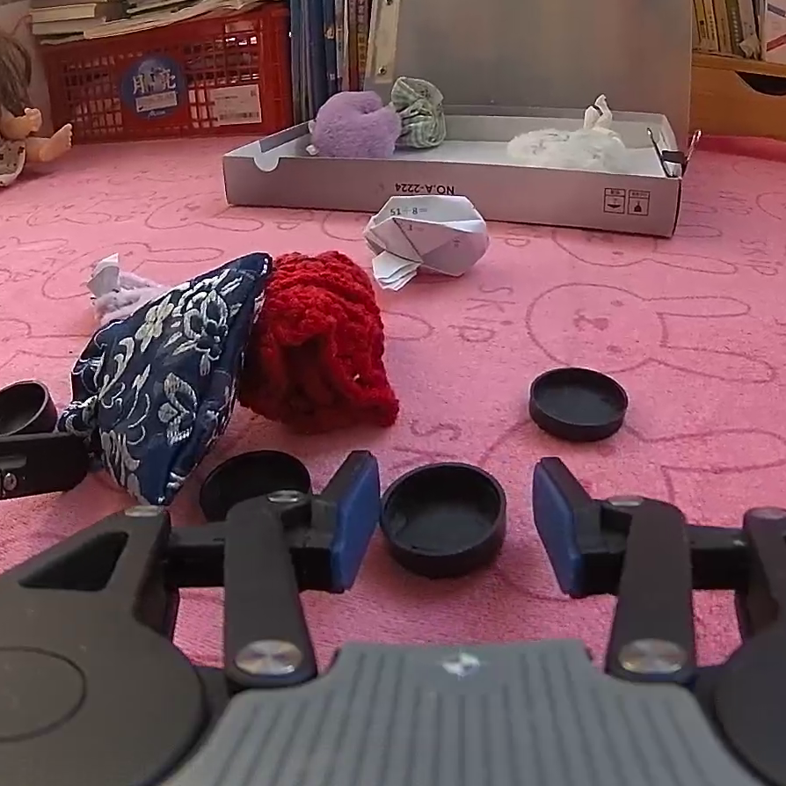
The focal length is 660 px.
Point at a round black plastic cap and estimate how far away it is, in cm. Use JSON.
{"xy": [442, 518], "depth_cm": 15.9}
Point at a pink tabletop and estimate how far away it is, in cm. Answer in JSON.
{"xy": [777, 368], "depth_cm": 24.3}
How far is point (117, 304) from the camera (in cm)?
27.2
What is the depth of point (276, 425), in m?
0.216
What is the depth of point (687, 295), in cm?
30.3
